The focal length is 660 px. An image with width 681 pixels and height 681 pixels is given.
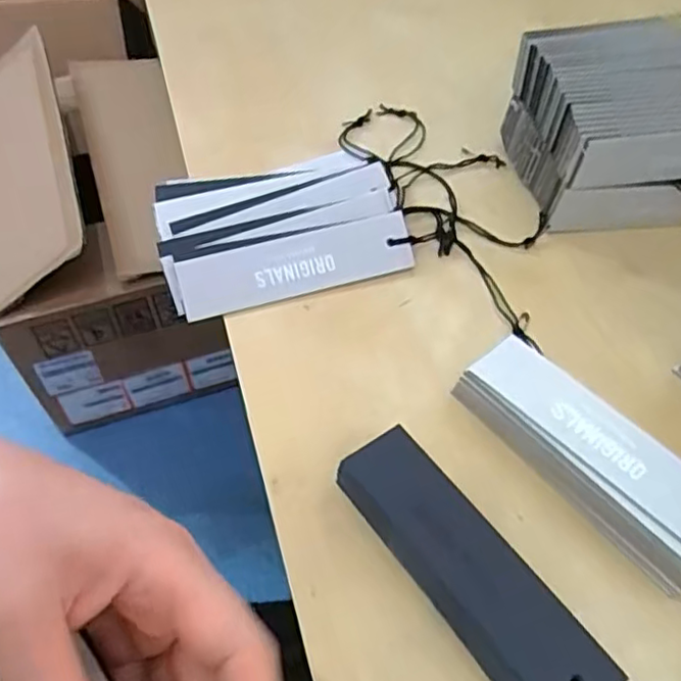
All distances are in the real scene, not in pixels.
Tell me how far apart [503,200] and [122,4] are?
1.192 m

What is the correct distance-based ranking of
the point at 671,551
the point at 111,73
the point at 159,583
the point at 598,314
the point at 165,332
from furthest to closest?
the point at 111,73 → the point at 165,332 → the point at 598,314 → the point at 671,551 → the point at 159,583

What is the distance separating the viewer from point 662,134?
347mm

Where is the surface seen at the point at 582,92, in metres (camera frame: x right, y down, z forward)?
(0.126, -0.129, 0.356)

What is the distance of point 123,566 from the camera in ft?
0.644

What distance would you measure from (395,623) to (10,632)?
14.2cm

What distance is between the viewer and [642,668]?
254 millimetres

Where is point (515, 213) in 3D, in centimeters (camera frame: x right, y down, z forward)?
(10.3, -7.5, 40.1)

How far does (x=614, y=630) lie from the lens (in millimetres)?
262

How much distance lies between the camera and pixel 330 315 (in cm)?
35.3

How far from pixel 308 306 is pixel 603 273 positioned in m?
0.169

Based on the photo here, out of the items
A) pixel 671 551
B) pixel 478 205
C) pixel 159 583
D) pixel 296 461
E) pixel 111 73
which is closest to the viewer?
pixel 159 583

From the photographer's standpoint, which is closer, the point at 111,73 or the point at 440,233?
the point at 440,233

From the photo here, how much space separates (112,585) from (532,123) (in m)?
0.334

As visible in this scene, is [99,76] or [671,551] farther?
[99,76]

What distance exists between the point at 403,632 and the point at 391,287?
0.180m

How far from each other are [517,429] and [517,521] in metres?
0.040

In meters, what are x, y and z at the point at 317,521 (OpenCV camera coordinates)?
(-0.010, 0.078, 0.283)

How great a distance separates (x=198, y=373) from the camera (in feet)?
3.657

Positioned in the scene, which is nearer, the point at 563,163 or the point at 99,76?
the point at 563,163

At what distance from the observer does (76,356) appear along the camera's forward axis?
3.215 ft

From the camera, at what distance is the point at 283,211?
373mm

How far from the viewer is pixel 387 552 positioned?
0.898ft
